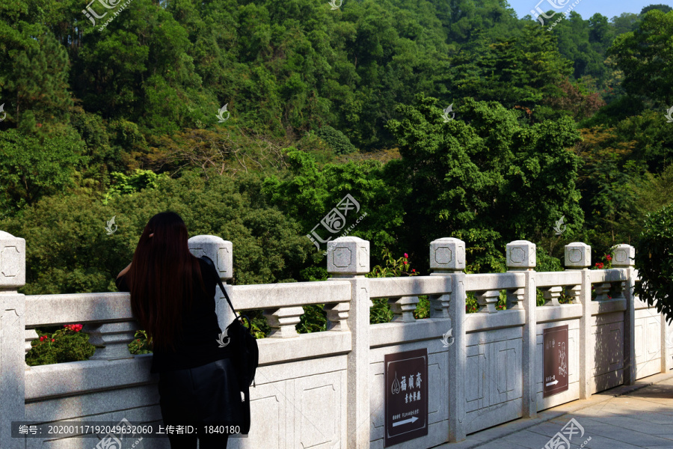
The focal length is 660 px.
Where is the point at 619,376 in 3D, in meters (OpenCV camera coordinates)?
(3.81, 2.05, 8.81)

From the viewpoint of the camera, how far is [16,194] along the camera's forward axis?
28.2 metres

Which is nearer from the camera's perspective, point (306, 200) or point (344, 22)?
point (306, 200)

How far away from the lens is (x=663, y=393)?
27.5 feet

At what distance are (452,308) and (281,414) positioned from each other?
2.18m

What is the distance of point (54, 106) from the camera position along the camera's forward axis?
1297 inches

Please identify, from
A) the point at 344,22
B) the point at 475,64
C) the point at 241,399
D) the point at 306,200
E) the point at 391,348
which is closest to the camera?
the point at 241,399

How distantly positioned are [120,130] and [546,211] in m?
24.7

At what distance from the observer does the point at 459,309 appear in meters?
6.00

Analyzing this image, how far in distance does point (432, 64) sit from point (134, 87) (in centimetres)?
2663

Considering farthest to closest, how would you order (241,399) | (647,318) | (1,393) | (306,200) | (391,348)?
(306,200), (647,318), (391,348), (241,399), (1,393)

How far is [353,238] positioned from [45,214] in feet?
70.5

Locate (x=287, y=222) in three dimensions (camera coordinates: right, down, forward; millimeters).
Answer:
(-1602, -61, 21438)

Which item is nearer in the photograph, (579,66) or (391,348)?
(391,348)

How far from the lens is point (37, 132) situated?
1198 inches

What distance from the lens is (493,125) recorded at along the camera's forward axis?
23.9m

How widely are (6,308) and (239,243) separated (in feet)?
55.3

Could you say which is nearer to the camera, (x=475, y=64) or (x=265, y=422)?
(x=265, y=422)

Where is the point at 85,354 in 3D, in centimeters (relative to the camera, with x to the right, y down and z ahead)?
(-504, 260, 1316)

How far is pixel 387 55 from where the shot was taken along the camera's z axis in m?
62.1

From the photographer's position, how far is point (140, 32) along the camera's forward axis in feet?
132

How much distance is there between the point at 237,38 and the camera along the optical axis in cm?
5159

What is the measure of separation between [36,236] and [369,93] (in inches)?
1503
